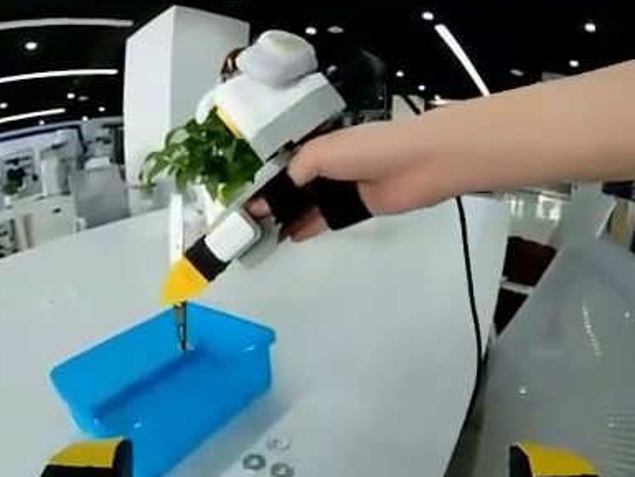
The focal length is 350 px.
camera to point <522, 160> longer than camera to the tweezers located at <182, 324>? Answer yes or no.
no
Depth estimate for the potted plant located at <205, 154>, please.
72.0 cm
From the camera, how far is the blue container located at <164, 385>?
28.1 cm
